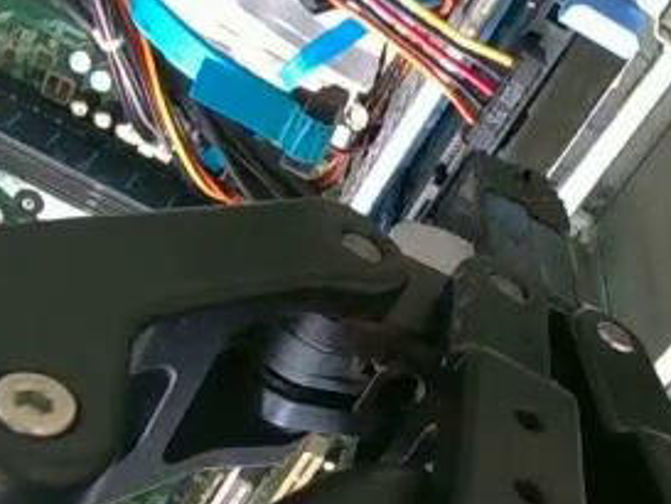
Q: From this vantage point, how far off is the surface at <372, 111> (millimetres)? Roughly is fine.
A: 295 mm
Q: Tell which is farther away: the surface at <428, 342> or the surface at <89, 104>.
A: The surface at <89, 104>
Q: At what distance from the camera does the surface at <138, 328> appear (millimetres)? Roughly is fine.
A: 90 mm
Q: In this picture, how far from the camera is the surface at <583, 318> (millimetres)? Roughly is fine.
A: 133 mm
Q: Camera distance of the surface at <453, 288> (millimetres)? Roughly is fine.
A: 128 mm
Q: Kindly provide the distance between the surface at <89, 104> and the surface at <613, 342>. [millimetres] Roughly is fine.
A: 282 mm
Q: In this picture, how far from the camera is the surface at <613, 342> (millimetres)? Roughly is fine.
A: 129 mm
Q: need distance the surface at <428, 342> to the surface at <138, 328>
[millimetres] Roughly is fine.
A: 43 mm
